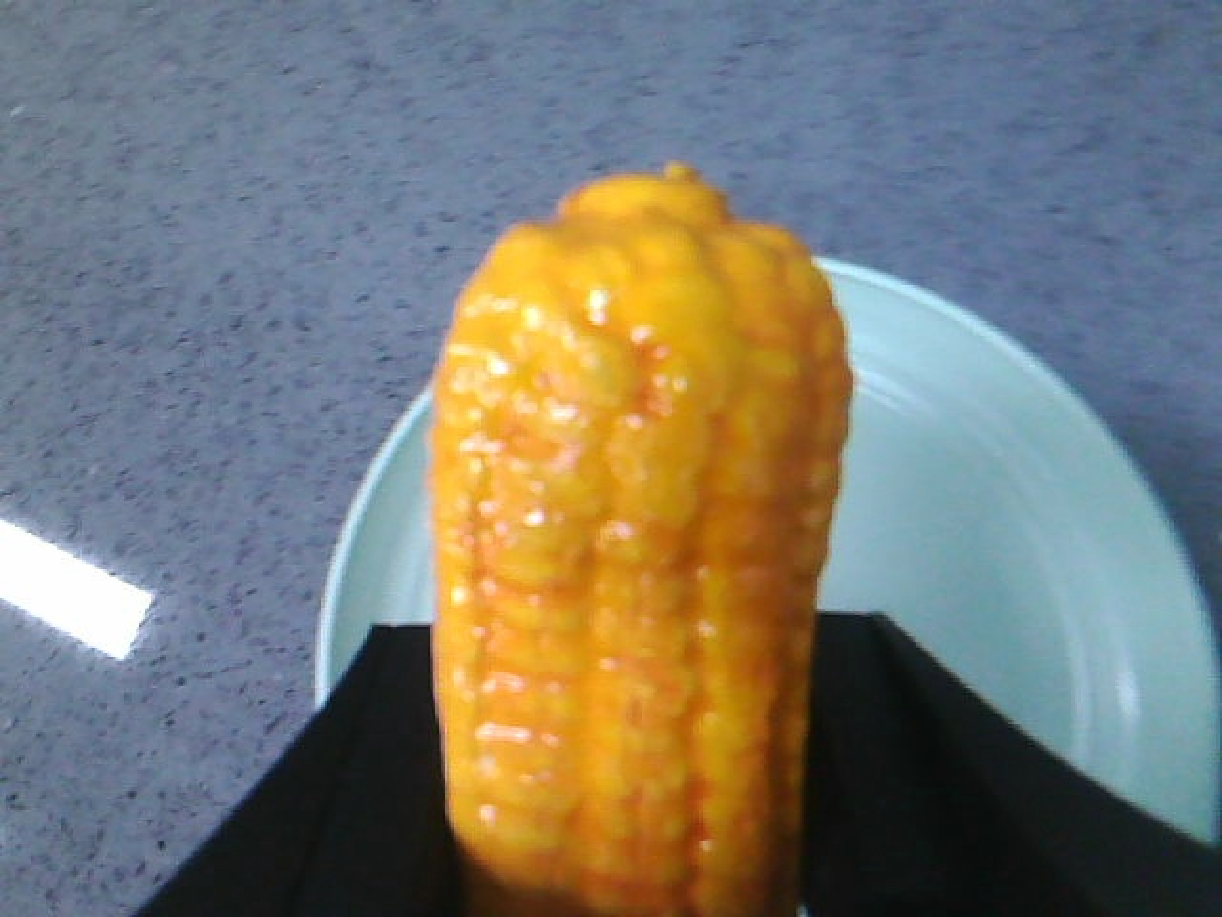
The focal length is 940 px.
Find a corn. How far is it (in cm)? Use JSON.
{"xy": [642, 383], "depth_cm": 7.6}
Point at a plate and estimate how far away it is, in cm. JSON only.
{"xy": [999, 524], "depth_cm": 21.9}
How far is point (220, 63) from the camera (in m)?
0.336
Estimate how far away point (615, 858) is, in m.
0.080
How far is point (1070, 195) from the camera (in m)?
0.250
